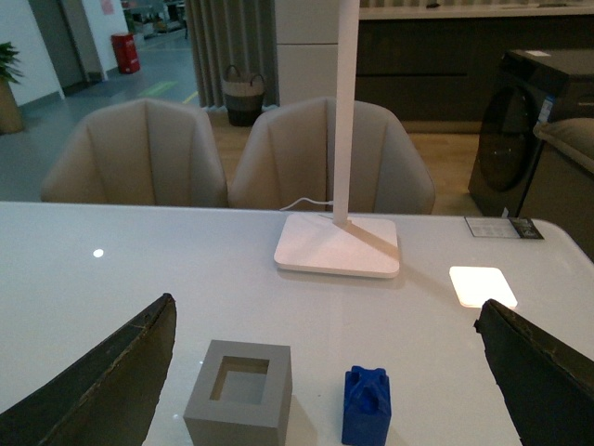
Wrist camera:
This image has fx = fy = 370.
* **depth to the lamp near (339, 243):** 68.1cm
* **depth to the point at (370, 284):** 61.8cm
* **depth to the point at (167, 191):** 103.8cm
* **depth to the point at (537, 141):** 163.3cm
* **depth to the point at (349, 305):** 57.9cm
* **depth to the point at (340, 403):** 43.6cm
